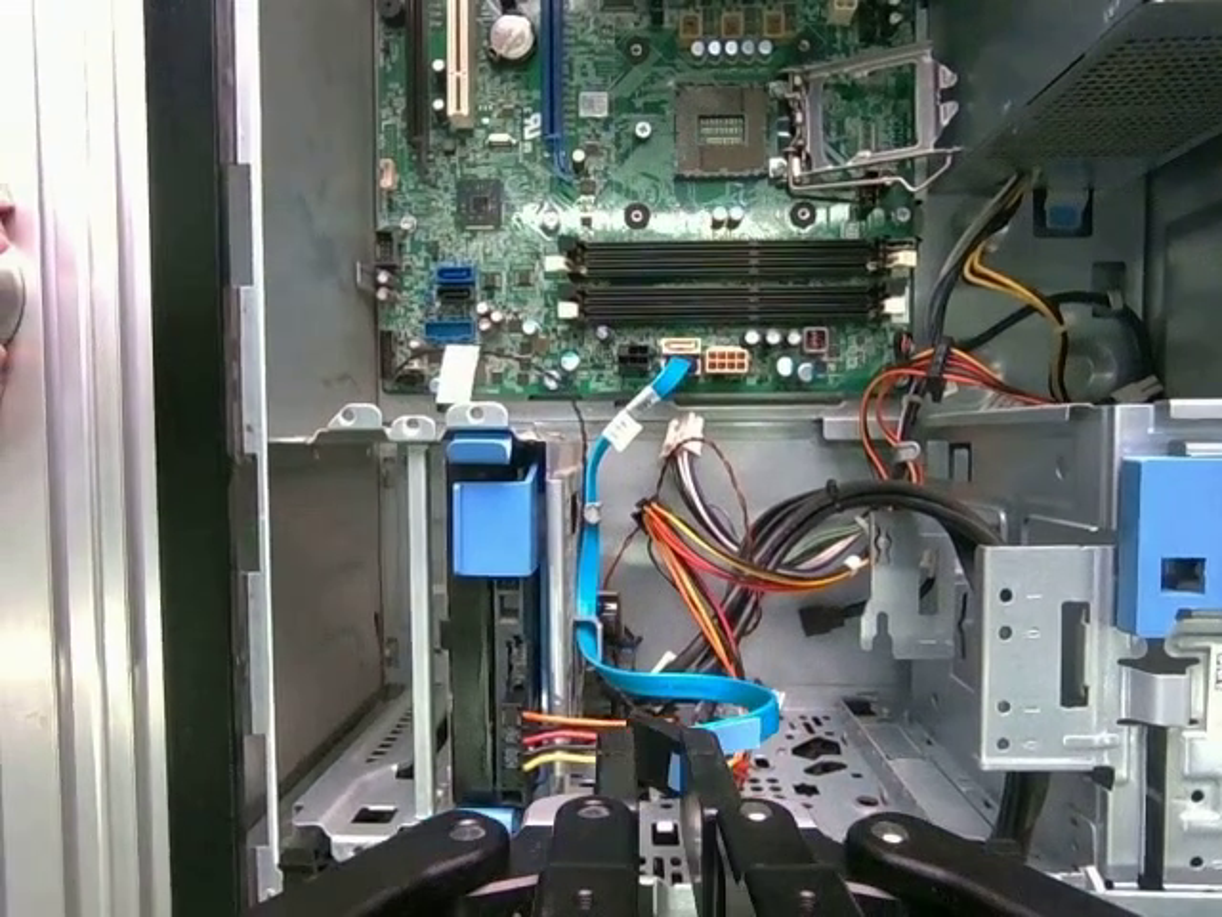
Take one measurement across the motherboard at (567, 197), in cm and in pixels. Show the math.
Physical size: about 24.4 cm
Opposite edges: (379, 196), (916, 200)
Size in the image = sqrt((916 - 379)^2 + (200 - 196)^2) = 537 px
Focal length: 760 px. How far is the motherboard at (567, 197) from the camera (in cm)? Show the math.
Distance = focal length * physical size / size in the image = 760 * 24.4 / 537 = 34.5 cm
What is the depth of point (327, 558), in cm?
30.2
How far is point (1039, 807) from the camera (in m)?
0.217
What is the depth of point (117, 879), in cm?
38.5
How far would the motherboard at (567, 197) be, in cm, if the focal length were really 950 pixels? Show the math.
Distance = focal length * physical size / size in the image = 950 * 24.4 / 537 = 43.2 cm
